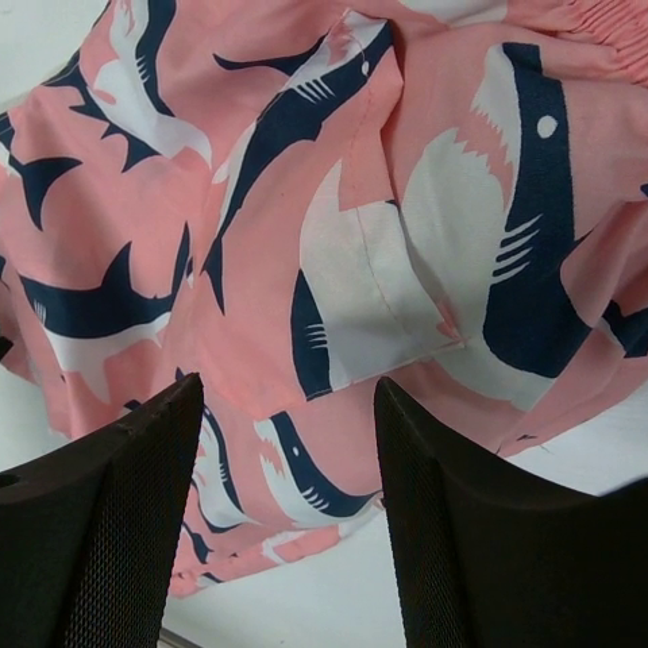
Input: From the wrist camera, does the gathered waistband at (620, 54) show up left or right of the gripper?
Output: Confirmed: right.
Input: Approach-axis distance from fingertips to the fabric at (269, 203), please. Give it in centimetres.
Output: Looks like 5.9 cm.
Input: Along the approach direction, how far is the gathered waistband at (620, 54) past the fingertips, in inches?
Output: About 0.8 in, forward only.
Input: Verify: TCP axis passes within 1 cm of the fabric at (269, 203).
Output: No
